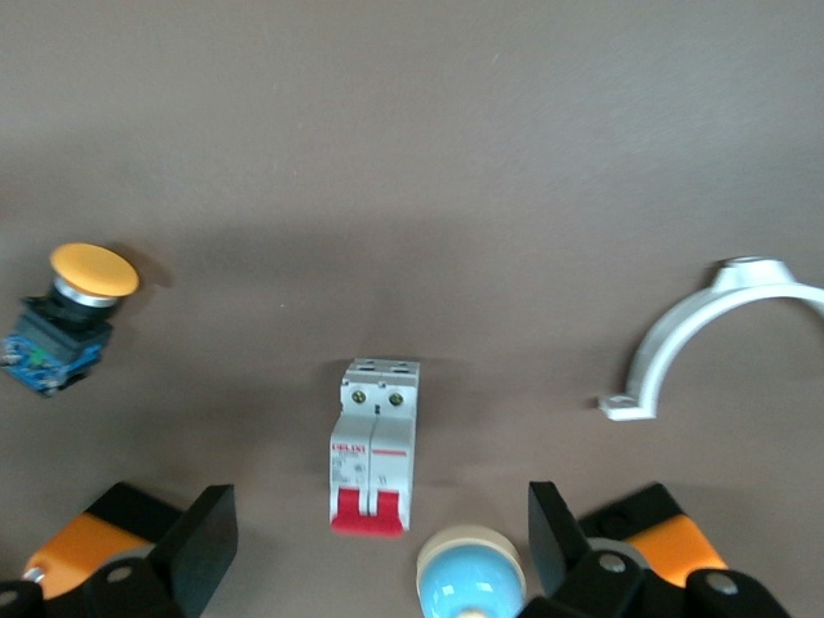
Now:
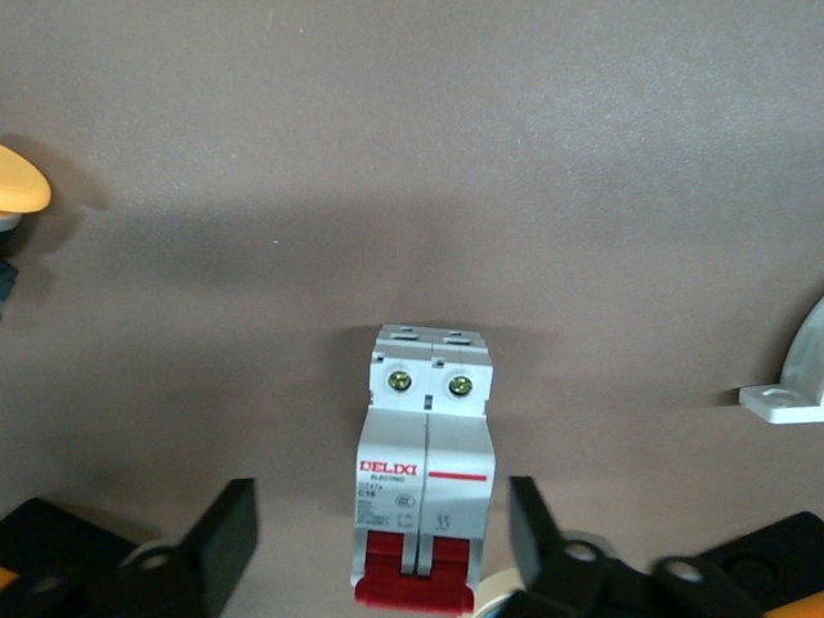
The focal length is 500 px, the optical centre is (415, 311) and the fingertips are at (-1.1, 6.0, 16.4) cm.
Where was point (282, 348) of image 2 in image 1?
[288, 375]
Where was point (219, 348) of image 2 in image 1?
[246, 376]
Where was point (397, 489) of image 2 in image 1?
[354, 461]
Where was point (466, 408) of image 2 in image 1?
[400, 413]
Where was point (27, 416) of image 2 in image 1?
[117, 424]
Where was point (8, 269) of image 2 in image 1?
[107, 327]
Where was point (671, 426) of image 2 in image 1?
[556, 424]
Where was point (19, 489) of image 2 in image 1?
[111, 475]
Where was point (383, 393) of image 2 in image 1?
[349, 404]
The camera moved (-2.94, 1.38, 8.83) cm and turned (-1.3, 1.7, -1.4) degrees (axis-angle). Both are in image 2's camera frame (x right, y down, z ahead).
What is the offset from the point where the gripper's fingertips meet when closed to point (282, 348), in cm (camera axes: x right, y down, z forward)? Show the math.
In image 1: (288, 375)
Lens distortion: small
Corrected for the turn = (288, 375) rotated by (1.3, -1.7, 1.4) degrees = (271, 361)
Disparity in y = 361 - 348 = 13 px
Pixels from centre = 361 - 311 = 50 px
Depth = (focal length * move down - pixels from centre * move ahead) / disparity = (500 * 1.38 - 50 * 8.83) / 13 = (690 - 441.5) / 13 = 248.5 / 13 = 19.1 cm
Right of the camera = (x - centre x) * depth / focal length = (282 - 415) * 19.1 / 500 = -5.1 cm
Down from the camera = (y - centre y) * depth / focal length = (348 - 311) * 19.1 / 500 = 1.4 cm
Offset = (right, down, depth) - fingertips = (-5.1, 1.4, 19.1) - (-1.1, 6.0, 16.4) = (-4.0, -4.6, 2.7) cm
Between the fingers? no
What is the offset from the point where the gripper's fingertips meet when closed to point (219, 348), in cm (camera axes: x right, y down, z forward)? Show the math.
In image 1: (246, 376)
Lens distortion: small
Corrected for the turn = (246, 376) rotated by (1.3, -1.7, 1.4) degrees = (228, 361)
Disparity in y = 361 - 348 = 13 px
Pixels from centre = 361 - 311 = 50 px
Depth = (focal length * move down - pixels from centre * move ahead) / disparity = (500 * 1.38 - 50 * 8.83) / 13 = (690 - 441.5) / 13 = 248.5 / 13 = 19.1 cm
Right of the camera = (x - centre x) * depth / focal length = (219 - 415) * 19.1 / 500 = -7.5 cm
Down from the camera = (y - centre y) * depth / focal length = (348 - 311) * 19.1 / 500 = 1.4 cm
Offset = (right, down, depth) - fingertips = (-7.5, 1.4, 19.1) - (-1.1, 6.0, 16.4) = (-6.4, -4.6, 2.7) cm
Between the fingers? no
